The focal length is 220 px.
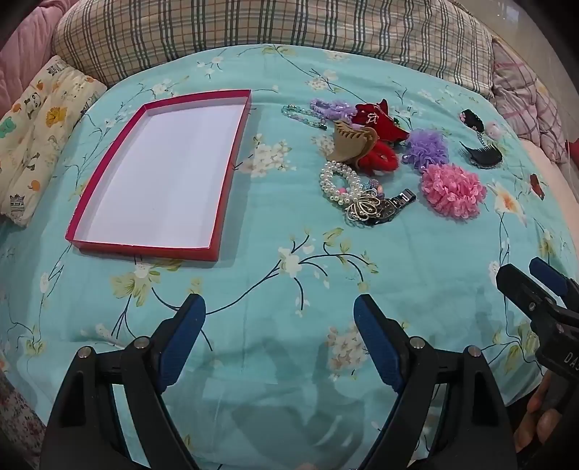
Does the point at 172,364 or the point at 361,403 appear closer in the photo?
the point at 172,364

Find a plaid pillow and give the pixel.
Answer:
(253, 32)

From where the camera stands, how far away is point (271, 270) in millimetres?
192

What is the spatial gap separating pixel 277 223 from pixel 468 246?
21.4 centimetres

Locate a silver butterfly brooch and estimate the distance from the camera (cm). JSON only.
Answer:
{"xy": [366, 208], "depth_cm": 22.9}

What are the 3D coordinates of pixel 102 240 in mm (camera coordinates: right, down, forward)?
(-216, 4, 211)

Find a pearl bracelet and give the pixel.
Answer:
(336,180)

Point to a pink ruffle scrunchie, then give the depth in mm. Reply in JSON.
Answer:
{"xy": [452, 190], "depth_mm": 197}

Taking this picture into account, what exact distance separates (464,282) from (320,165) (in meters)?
0.216

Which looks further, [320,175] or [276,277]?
[320,175]

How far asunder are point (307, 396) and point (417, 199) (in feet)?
0.808

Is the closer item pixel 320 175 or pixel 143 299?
pixel 143 299

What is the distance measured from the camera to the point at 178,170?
25.8 centimetres

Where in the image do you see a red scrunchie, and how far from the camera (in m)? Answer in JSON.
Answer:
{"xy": [380, 157], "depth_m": 0.252}

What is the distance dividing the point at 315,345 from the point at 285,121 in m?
0.302

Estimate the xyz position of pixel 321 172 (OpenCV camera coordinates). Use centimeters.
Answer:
(5.1, -7.7, 25.7)

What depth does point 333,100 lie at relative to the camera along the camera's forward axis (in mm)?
342

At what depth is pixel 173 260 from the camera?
7.80 inches

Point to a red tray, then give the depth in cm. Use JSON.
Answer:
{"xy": [231, 169], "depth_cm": 24.2}

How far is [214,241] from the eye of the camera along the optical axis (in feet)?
0.618

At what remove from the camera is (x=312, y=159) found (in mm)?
269

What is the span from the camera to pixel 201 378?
0.486 ft

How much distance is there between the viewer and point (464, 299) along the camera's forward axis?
155mm
